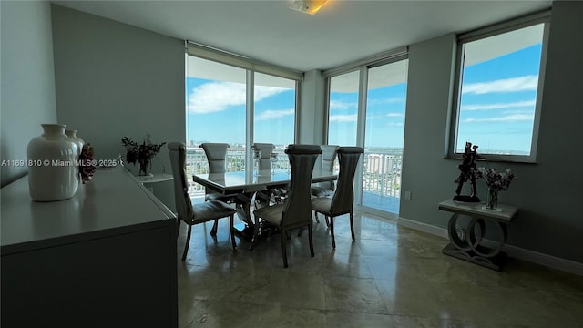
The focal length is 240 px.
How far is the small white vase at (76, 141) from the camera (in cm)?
128.1
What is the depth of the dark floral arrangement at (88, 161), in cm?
122.9
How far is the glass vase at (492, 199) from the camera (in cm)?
230.7
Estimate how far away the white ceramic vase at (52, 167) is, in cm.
97.6
